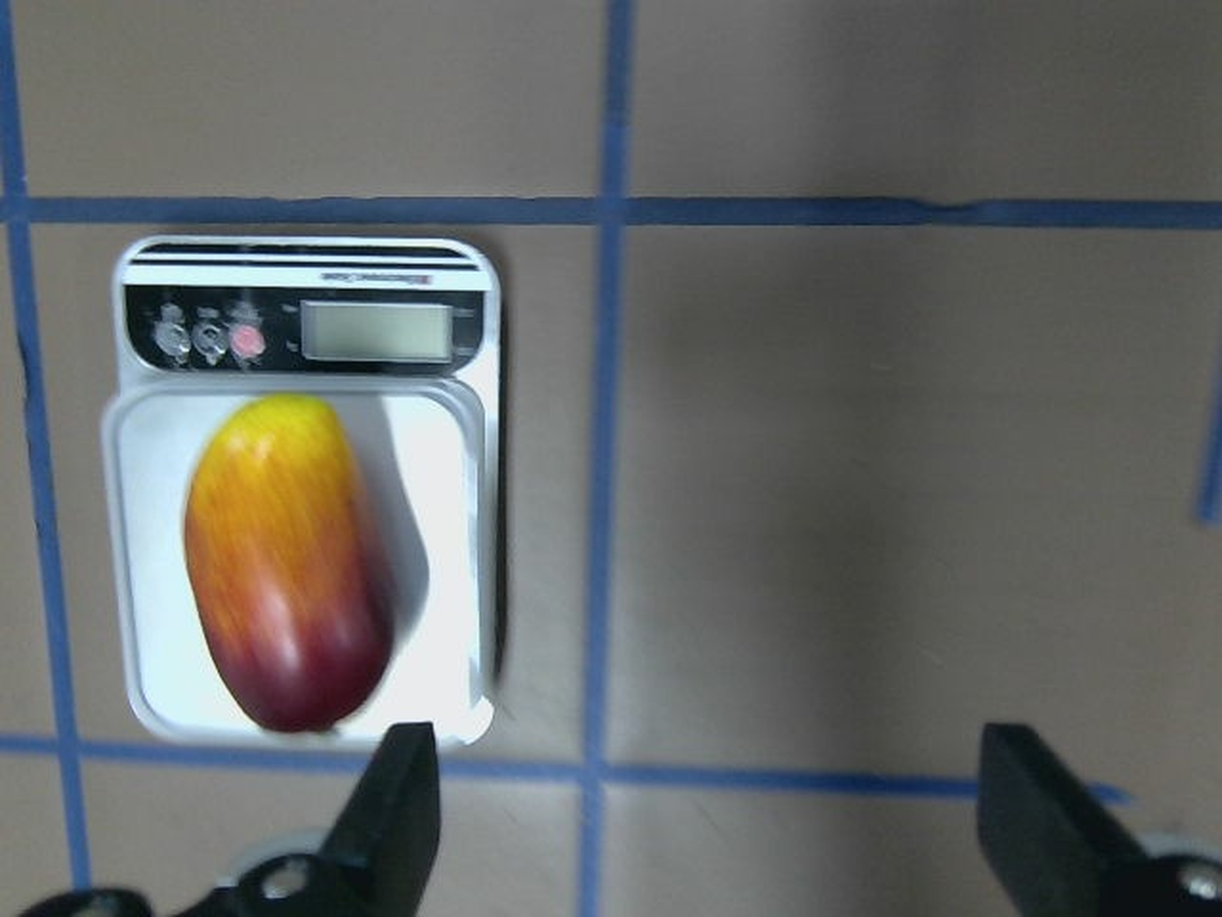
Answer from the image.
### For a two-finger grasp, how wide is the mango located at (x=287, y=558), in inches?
2.6 in

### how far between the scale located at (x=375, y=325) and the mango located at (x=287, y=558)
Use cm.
9.7 cm

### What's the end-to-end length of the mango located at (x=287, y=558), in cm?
12.0 cm

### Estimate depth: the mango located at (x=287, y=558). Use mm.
311 mm

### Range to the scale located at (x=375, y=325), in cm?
35.0 cm

